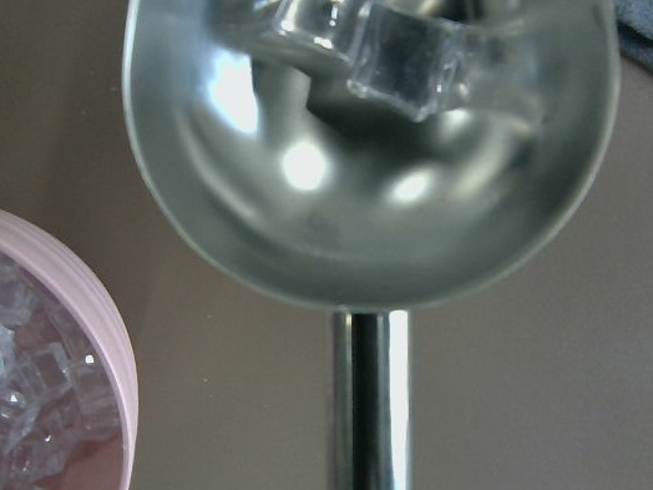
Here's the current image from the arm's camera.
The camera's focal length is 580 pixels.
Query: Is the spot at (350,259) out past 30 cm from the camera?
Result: no
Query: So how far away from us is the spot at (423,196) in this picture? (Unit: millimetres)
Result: about 165 mm
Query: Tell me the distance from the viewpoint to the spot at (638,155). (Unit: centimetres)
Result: about 31.0 cm
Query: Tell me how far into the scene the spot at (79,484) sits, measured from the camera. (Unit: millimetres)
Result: about 302 mm
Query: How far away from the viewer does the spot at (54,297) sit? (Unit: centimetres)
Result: about 25.9 cm
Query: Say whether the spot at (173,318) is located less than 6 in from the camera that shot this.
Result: no
